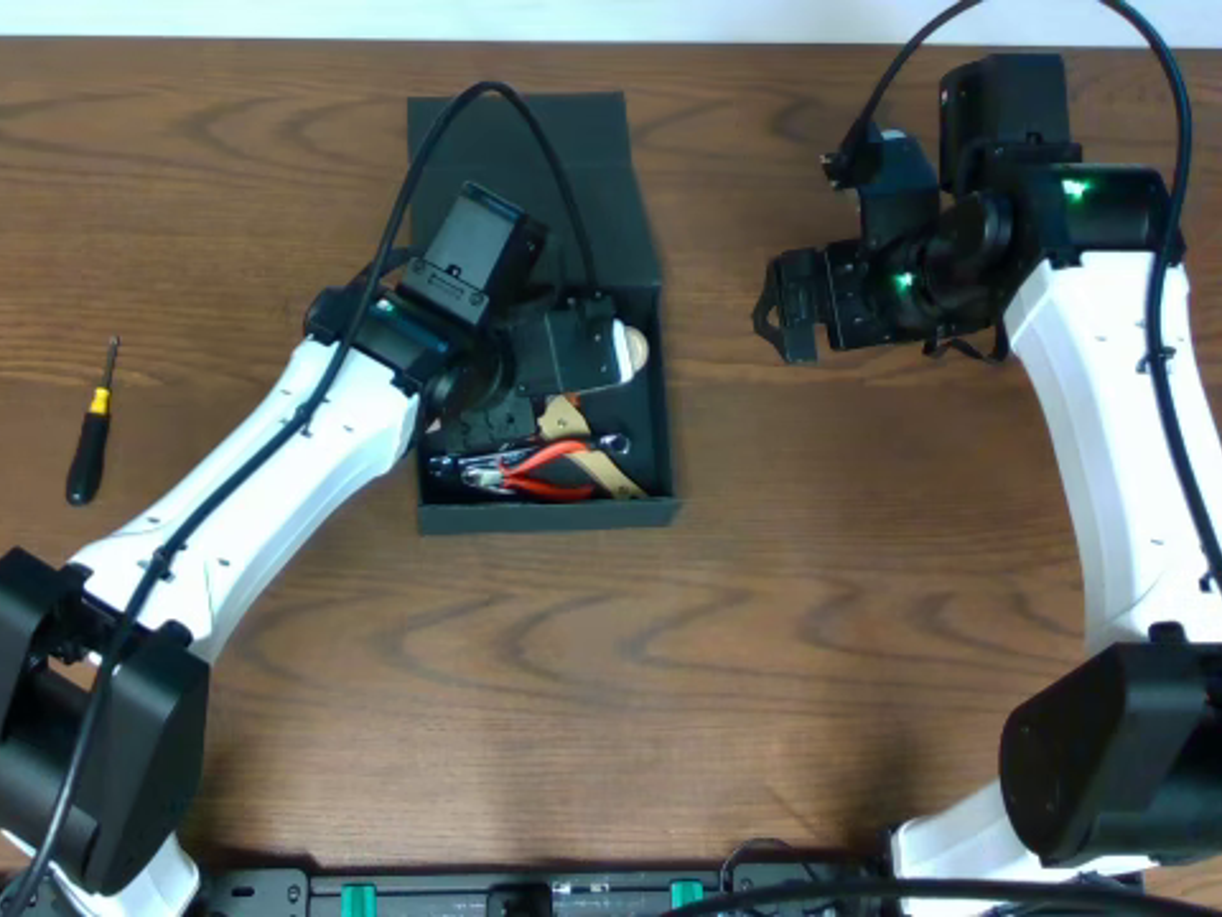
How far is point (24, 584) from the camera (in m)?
0.437
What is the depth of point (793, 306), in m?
0.706
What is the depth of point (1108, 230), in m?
0.515
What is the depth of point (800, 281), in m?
0.708
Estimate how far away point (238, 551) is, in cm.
47.4
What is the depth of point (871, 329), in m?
0.696
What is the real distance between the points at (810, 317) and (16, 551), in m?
0.476
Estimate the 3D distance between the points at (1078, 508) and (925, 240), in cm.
20.5
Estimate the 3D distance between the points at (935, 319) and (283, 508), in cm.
39.4
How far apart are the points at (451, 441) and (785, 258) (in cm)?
23.7
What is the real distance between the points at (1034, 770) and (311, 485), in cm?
33.1
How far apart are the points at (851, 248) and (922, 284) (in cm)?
6.2
